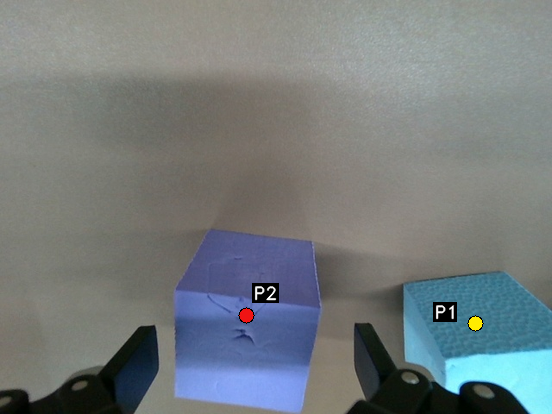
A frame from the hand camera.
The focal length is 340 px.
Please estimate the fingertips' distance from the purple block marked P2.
1.4 inches
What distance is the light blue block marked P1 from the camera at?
6.3 inches
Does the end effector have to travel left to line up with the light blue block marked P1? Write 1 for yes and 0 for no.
0
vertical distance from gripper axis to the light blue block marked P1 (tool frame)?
Up 0.2 inches
